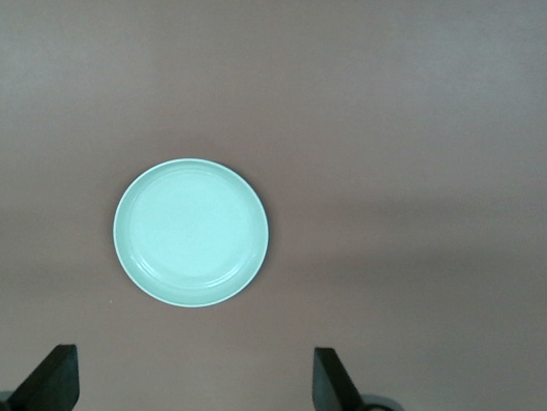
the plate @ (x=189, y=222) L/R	Left
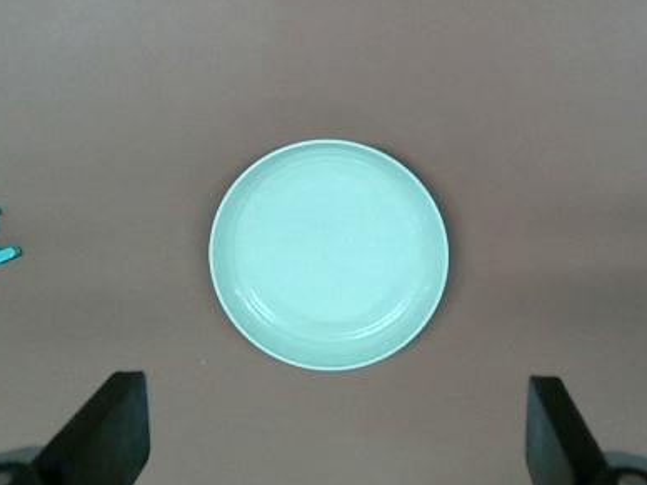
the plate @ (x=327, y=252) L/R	Left
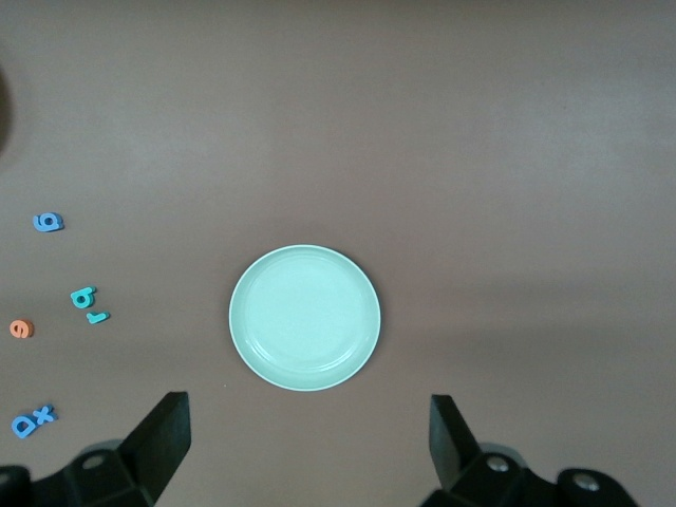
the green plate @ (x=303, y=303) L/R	Left
